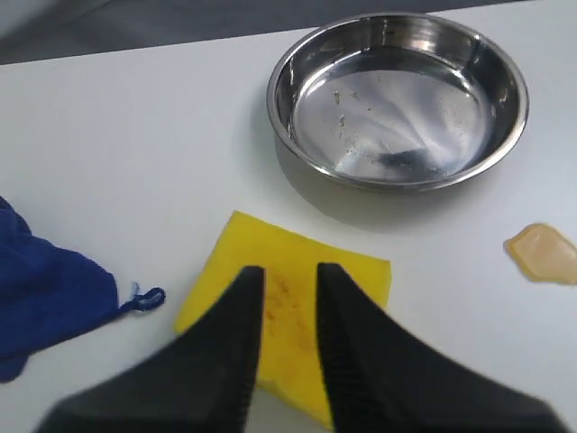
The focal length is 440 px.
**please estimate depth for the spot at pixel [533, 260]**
Approximately 353mm.

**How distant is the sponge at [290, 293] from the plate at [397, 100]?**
267mm

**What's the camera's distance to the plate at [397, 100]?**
Approximately 470mm.

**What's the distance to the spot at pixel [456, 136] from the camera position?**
Estimated at 432mm.

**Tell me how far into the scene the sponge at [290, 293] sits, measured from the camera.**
Around 293mm.

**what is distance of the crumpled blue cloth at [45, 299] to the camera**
Roughly 373mm from the viewpoint.

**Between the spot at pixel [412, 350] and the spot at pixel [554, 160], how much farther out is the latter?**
It's 330mm deeper.

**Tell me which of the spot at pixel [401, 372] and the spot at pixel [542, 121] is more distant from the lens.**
I'd go with the spot at pixel [542, 121].

